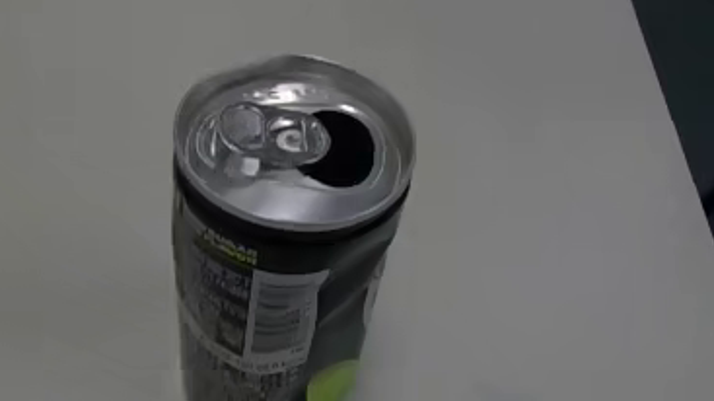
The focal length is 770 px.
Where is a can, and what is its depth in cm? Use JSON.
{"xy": [286, 209], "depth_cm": 15.3}
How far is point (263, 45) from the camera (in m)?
0.349
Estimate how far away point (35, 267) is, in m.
0.264
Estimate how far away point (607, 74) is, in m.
0.348
